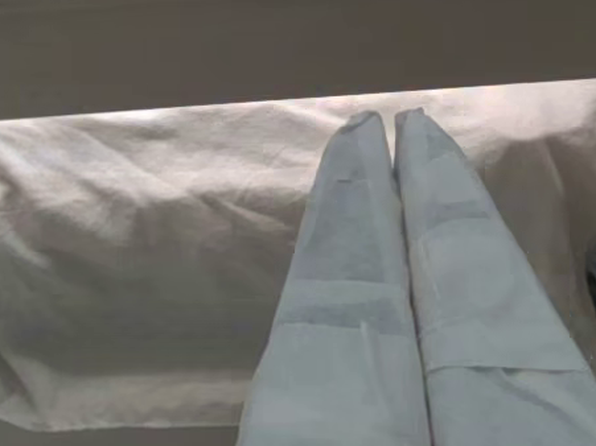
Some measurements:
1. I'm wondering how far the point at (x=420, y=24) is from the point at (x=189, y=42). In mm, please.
147 mm
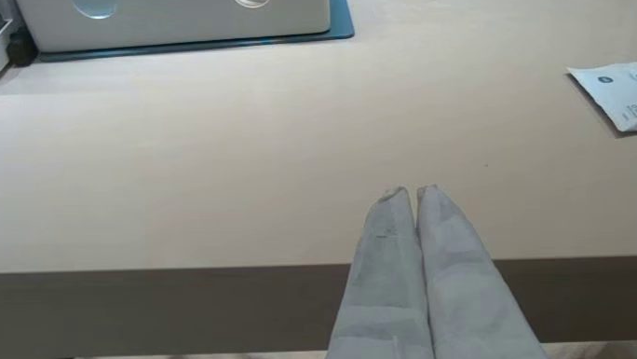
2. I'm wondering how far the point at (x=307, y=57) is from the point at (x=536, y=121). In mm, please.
217 mm
